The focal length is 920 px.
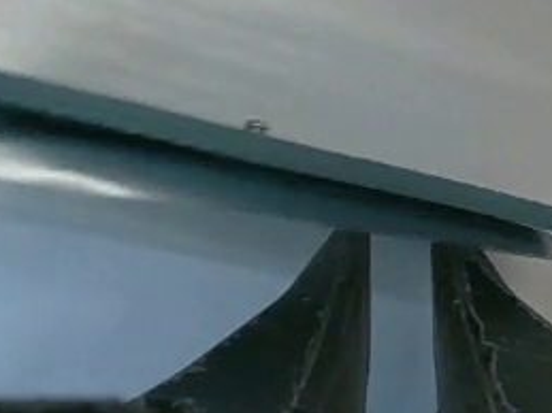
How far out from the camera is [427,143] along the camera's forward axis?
188 mm

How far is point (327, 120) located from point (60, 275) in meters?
0.061

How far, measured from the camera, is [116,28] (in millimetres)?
184

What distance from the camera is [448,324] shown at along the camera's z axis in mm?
108

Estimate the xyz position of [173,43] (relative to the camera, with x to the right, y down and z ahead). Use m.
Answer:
(-0.020, -0.032, 0.185)

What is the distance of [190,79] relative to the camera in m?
0.186

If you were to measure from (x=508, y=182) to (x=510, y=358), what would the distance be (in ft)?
0.352

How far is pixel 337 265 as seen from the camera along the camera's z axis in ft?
0.397

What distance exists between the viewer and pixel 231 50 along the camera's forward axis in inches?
7.28

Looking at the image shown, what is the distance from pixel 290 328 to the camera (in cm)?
10.0

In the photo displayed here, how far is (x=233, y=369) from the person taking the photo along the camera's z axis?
8.9cm

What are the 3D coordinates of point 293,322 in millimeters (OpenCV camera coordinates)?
(2, 12, 102)

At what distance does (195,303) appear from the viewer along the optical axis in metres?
0.193

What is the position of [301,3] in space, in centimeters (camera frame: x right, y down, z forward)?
(0.5, -4.1, 18.3)
